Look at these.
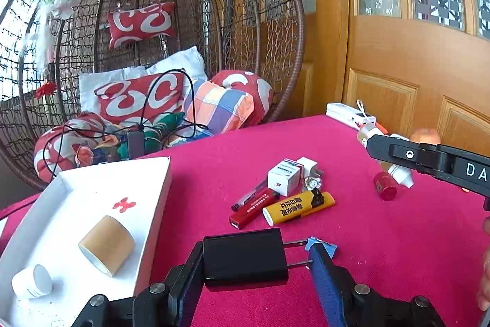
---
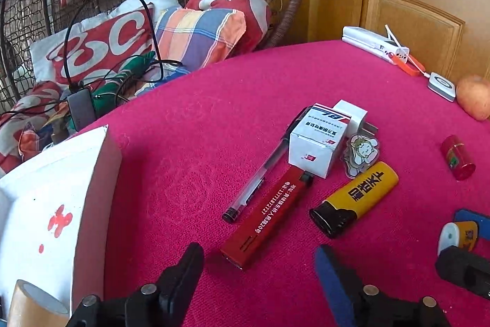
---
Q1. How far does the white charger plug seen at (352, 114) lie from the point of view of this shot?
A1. 16.2 cm

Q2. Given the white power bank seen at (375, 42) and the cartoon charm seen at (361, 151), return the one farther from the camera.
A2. the white power bank

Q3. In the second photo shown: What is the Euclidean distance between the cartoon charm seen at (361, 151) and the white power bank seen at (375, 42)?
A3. 35.5 cm

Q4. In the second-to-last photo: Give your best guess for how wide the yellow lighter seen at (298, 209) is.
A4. 2.6 cm

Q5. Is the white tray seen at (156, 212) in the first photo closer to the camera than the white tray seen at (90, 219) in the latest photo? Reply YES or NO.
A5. NO

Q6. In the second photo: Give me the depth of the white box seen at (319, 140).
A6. 13.5 cm

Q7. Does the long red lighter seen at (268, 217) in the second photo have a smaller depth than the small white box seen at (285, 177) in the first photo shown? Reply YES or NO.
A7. YES

